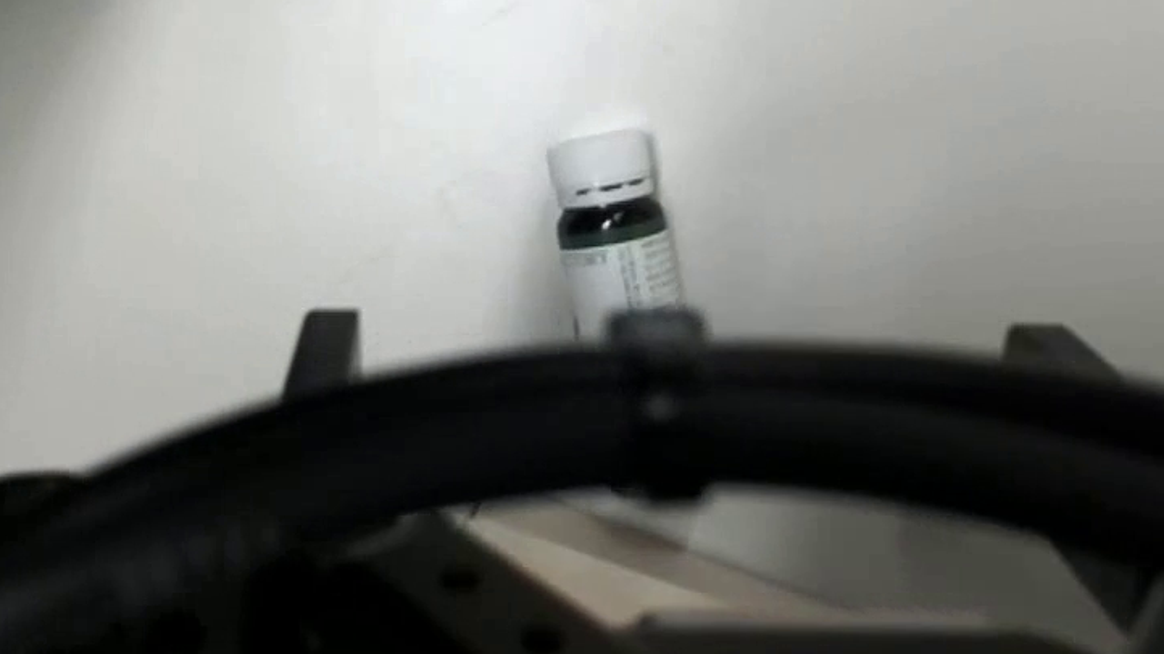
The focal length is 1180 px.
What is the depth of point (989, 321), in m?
0.26
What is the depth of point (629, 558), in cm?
27.9
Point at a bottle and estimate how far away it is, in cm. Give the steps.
Pixel: (610, 229)
Opposite edges: (558, 245), (666, 223)
Apparent size = √((666 - 558)² + (245 - 223)²) = 110 px
Physical size ≈ 2.4 cm
Distance from the camera = focal length · physical size / apparent size = 1180 · 2.4 / 110 = 25.7 cm
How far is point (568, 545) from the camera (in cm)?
28.0
